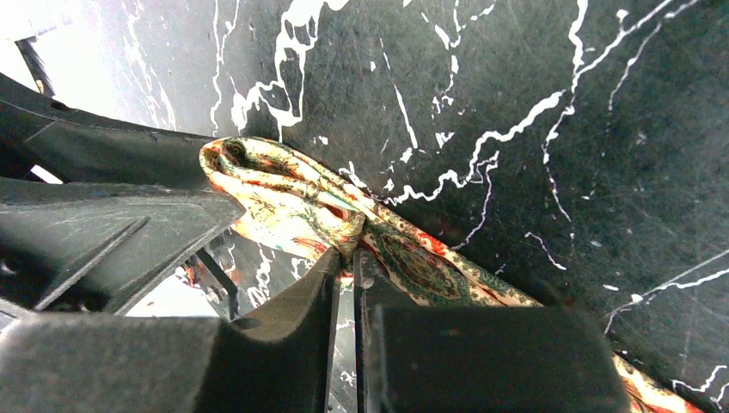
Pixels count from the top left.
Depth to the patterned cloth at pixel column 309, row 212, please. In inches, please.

5.6 inches

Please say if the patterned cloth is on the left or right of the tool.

Left

